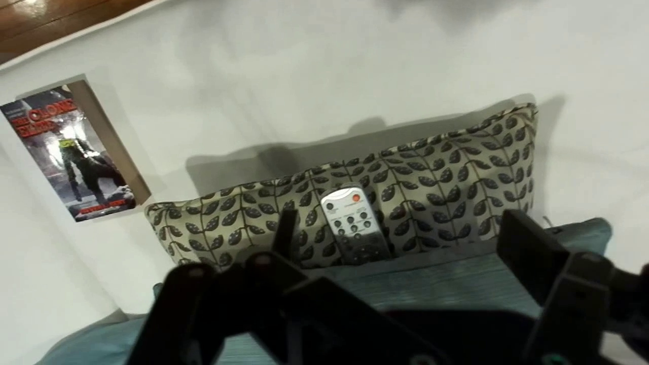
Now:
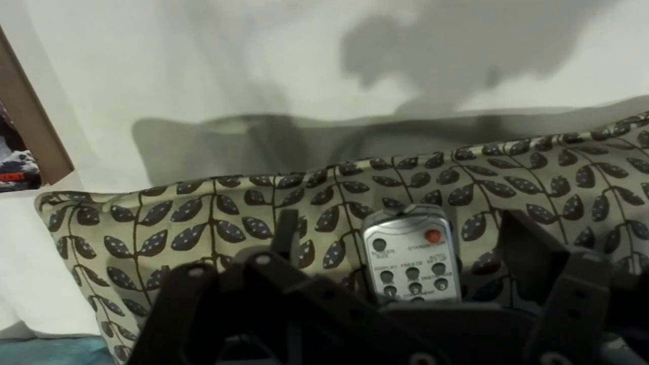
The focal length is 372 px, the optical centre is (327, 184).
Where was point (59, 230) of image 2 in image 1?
[160, 224]
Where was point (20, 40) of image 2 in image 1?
[116, 119]
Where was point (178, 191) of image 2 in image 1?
[221, 195]
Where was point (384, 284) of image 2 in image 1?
[337, 228]
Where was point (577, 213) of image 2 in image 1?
[449, 178]
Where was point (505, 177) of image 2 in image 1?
[407, 163]
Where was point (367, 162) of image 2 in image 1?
[328, 165]
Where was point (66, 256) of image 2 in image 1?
[164, 238]
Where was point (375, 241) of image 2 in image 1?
[327, 205]
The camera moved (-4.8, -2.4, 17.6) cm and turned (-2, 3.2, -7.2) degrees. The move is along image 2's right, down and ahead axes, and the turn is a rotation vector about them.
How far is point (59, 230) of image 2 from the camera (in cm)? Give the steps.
Match in image 1: (160, 224)
Lens distortion: small
With the camera's turn undone = (160, 224) rotated by (2, -3.2, 7.2) degrees = (132, 189)
Disparity in x = 132 − 59 = 73 px
Pixels from centre = 132 − 327 = -195 px
Depth = (focal length × move right − pixels from centre × move ahead) / disparity = (372 × (-4.8) − (-195) × 17.6) / 73 = (-1785.6 − (-3432)) / 73 = 1646.4 / 73 = 22.6 cm
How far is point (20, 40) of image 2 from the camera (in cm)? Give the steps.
Match in image 1: (116, 119)
Lens distortion: small
With the camera's turn undone = (116, 119) rotated by (2, -3.2, 7.2) degrees = (97, 75)
Disparity in x = 97 − 20 = 77 px
Pixels from centre = 97 − 327 = -230 px
Depth = (focal length × move right − pixels from centre × move ahead) / disparity = (372 × (-4.8) − (-230) × 17.6) / 77 = (-1785.6 − (-4048)) / 77 = 2262.4 / 77 = 29.4 cm
